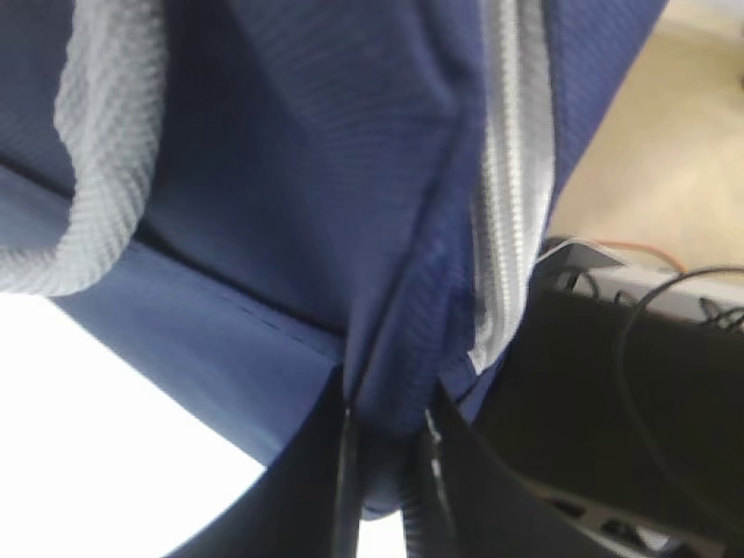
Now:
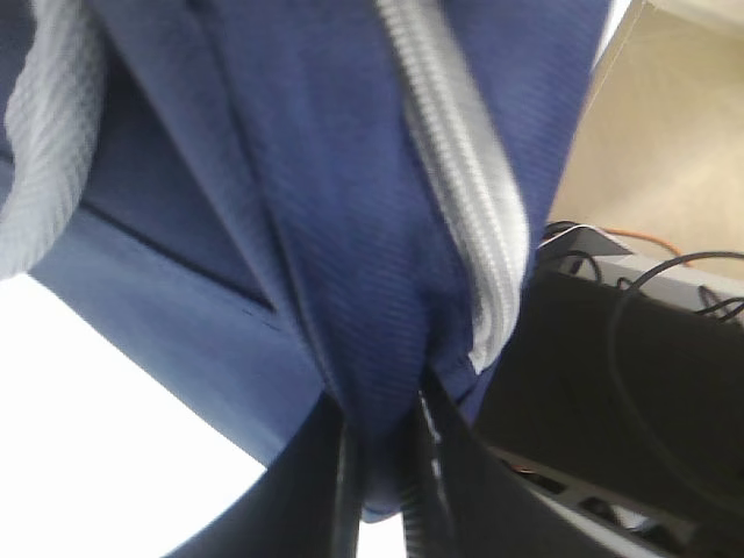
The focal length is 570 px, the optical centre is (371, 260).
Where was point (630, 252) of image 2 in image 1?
[624, 264]
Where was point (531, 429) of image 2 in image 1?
[542, 454]
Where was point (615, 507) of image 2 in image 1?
[637, 528]
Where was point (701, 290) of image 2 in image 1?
[702, 301]
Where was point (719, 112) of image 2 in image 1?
[699, 118]
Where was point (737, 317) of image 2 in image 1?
[741, 327]
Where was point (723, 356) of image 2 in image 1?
[732, 367]
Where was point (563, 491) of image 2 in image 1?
[579, 516]
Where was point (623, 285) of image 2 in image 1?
[621, 299]
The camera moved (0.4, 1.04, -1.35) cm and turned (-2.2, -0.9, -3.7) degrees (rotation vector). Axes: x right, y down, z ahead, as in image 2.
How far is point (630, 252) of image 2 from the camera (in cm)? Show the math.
Match in image 1: (624, 264)
Lens distortion: small
Without the rotation = (624, 264) rotated by (2.2, 0.9, 3.7) degrees = (635, 259)
Disparity in y = 259 - 252 = 7 px, too small to triangulate
Depth by eye ≈ 106.5 cm
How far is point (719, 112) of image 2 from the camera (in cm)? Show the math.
Match in image 1: (699, 118)
Lens distortion: small
Without the rotation = (699, 118) rotated by (2.2, 0.9, 3.7) degrees = (724, 115)
Disparity in x = 724 - 719 = 5 px, too small to triangulate
Depth by eye ≈ 132.3 cm
